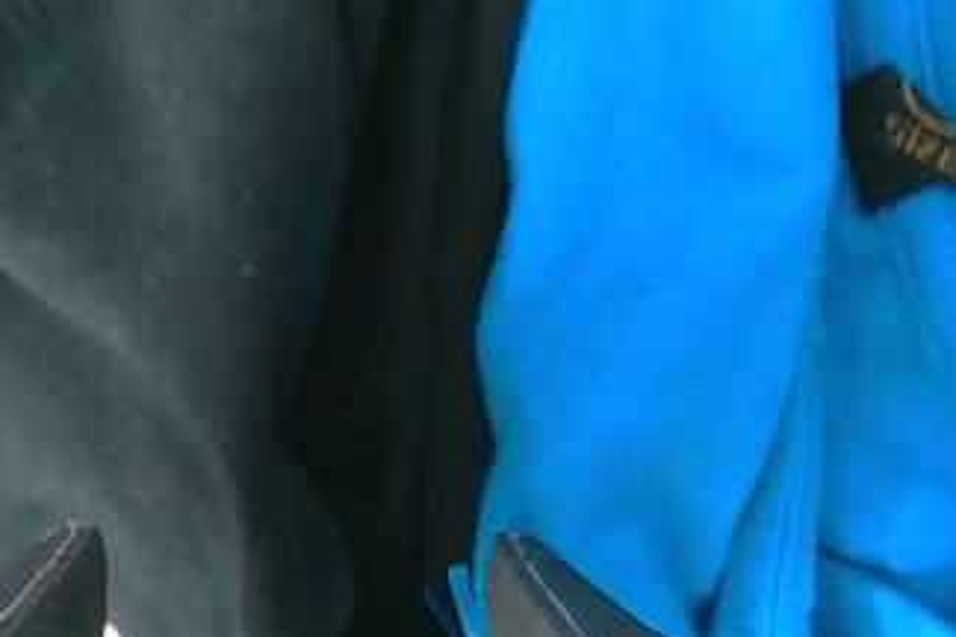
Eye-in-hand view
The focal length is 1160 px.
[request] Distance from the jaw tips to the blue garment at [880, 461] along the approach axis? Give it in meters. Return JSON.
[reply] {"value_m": 0.014}
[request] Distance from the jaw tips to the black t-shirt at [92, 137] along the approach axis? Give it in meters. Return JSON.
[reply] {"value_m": 0.045}
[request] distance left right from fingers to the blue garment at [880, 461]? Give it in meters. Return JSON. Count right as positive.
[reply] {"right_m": 0.080}
